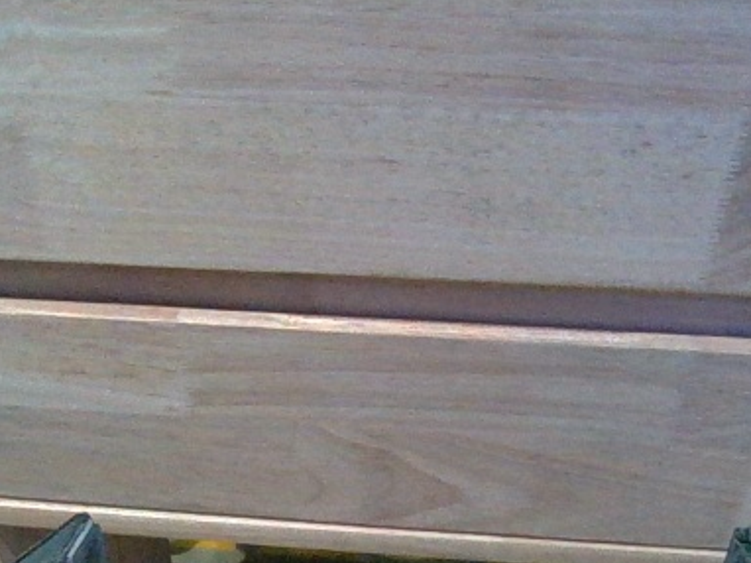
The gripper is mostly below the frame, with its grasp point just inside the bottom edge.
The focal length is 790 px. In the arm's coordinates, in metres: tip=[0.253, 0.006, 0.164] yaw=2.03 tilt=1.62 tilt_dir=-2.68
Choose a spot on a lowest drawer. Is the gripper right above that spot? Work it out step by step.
Lowest drawer: pixel (425, 424)
Going straight down, the gripper lands: below the picture
Error right in the picture ≈ 0.038 m
Error up in the picture ≈ 0.280 m
Picture right, in the arm's axes = (cos(yaw), sin(yaw)) = (cos(2.03), sin(2.03)) = (-0.443, 0.896)
Picture up, in the arm's axes = (-sin(yaw), cos(yaw)) = (-0.896, -0.443)
Move = error right × picture right + error up × picture up = 0.038 × (-0.443, 0.896) + 0.280 × (-0.896, -0.443) = (-0.268, -0.090) m
Target = tip + move = (0.253, 0.006) + (-0.268, -0.090) = (-0.015, -0.084) m
Distance to move = √((-0.268)² + (-0.090)²) = 0.283 m
Lined up (within 0.02 m)? 0.283 ≥ 0.02, so no
